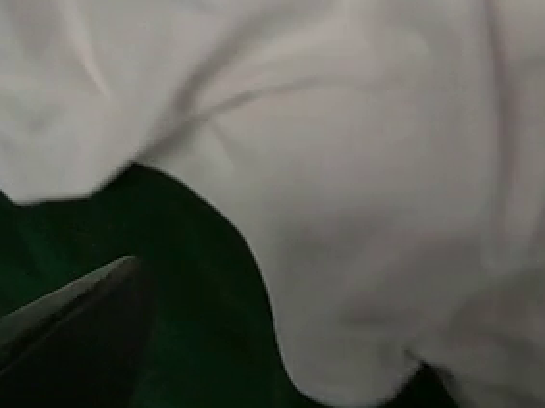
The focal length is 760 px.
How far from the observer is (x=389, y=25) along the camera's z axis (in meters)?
0.199

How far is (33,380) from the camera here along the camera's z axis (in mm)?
106

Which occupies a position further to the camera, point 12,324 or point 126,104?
point 126,104

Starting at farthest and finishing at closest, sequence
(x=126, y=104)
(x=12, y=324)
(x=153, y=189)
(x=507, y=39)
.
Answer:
(x=153, y=189) → (x=126, y=104) → (x=507, y=39) → (x=12, y=324)

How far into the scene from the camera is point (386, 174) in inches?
8.70

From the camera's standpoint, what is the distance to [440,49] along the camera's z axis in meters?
0.202

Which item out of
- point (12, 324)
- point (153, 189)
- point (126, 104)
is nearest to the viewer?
point (12, 324)

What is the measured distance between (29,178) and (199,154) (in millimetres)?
49

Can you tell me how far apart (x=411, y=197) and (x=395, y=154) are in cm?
1.3

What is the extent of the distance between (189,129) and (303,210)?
0.042 metres

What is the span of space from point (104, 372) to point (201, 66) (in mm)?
96

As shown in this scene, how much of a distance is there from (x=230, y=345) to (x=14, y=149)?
8.7 centimetres

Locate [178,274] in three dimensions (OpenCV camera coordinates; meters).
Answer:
(-0.028, 0.022, 0.241)

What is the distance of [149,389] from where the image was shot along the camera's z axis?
250mm

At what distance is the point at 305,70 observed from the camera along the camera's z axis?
21.3 centimetres

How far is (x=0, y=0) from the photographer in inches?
8.52

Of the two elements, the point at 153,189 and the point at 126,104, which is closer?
the point at 126,104

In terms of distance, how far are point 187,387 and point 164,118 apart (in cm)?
8.7

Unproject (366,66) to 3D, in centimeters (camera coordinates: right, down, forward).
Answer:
(2.7, -3.9, 20.9)

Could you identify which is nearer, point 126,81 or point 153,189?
point 126,81

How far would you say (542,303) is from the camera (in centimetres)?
22.1

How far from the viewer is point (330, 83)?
0.706 feet

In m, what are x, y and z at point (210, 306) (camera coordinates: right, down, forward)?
(-0.018, 0.032, 0.239)
